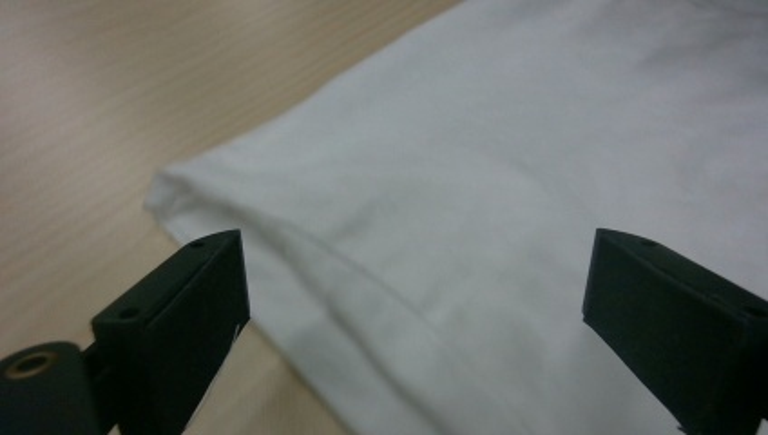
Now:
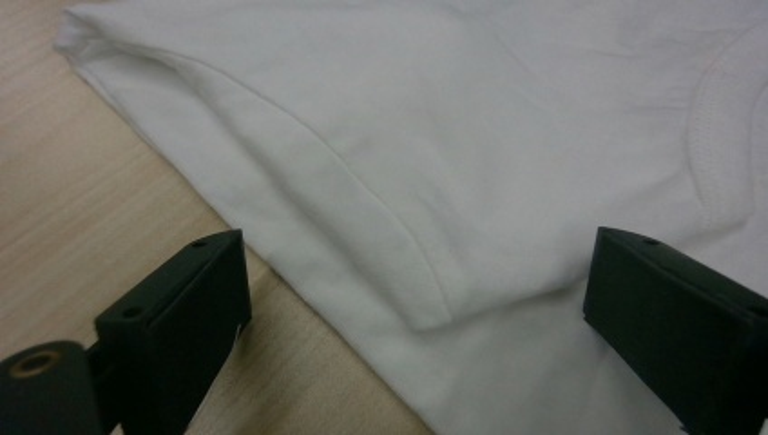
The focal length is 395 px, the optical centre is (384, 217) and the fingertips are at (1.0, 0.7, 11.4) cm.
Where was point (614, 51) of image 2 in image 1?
[680, 198]
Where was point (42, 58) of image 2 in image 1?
[134, 216]
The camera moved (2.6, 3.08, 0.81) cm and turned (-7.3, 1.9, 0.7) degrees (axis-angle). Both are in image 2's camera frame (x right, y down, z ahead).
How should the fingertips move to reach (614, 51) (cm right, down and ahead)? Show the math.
Same point in image 1: (680, 198)
Lens distortion: small
Corrected for the turn = (680, 198) rotated by (7.3, -1.9, -0.7) degrees = (664, 145)
Parallax in y = 145 - 51 = 94 px
Pixels from centre = 145 - 217 = -72 px
Depth = (focal length * move down - pixels from centre * move ahead) / parallax = (395 * 3.08 - (-72) * 0.81) / 94 = (1216.6 - (-58.32)) / 94 = 1274.92 / 94 = 13.6 cm
Right of the camera = (x - centre x) * depth / focal length = (614 - 384) * 13.6 / 395 = 7.9 cm
Down from the camera = (y - centre y) * depth / focal length = (51 - 217) * 13.6 / 395 = -5.7 cm
From the fingertips = (right, down, depth) - fingertips = (7.9, -5.7, 13.6) - (1.0, 0.7, 11.4) = (6.9, -6.4, 2.2) cm
Between the fingers? no
